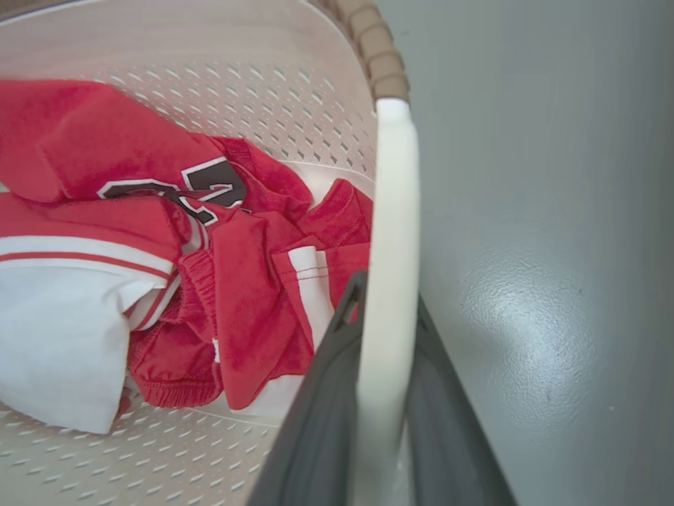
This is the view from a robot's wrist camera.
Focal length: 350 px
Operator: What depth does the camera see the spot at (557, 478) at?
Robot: 20.5 cm.
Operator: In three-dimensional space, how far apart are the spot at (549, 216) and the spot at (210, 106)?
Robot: 22.0 cm.
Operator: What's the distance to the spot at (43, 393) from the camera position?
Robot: 19.6 cm.
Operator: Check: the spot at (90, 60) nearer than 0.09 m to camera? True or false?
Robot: False.
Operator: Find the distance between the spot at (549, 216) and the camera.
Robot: 21.9 cm.
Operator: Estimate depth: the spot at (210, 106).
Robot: 19.3 cm.
